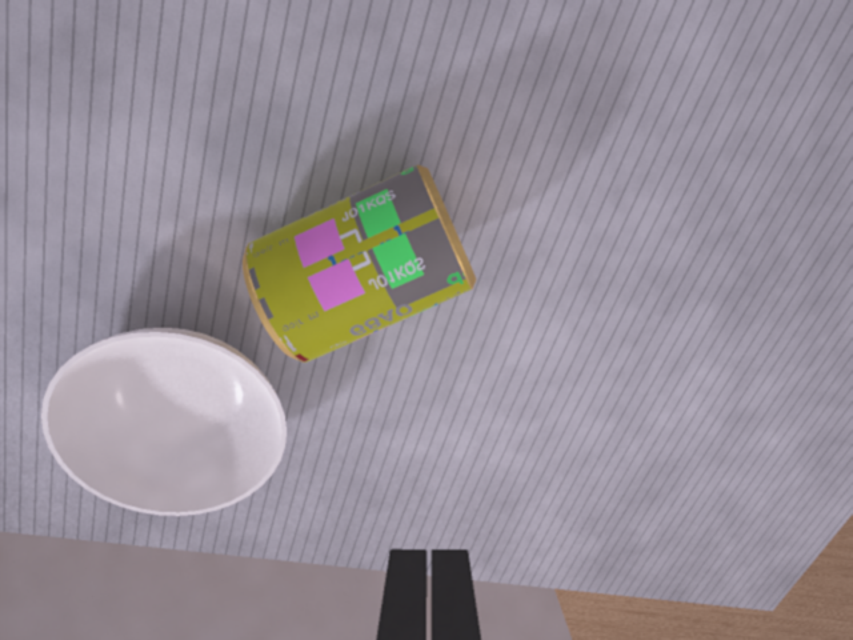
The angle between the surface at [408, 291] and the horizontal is 14 degrees.
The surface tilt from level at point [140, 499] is 71 degrees.
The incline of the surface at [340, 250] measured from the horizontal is 41 degrees.
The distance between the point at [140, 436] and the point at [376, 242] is 230 millimetres.
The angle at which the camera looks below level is 60 degrees.
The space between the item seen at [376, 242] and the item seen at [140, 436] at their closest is 27 millimetres.
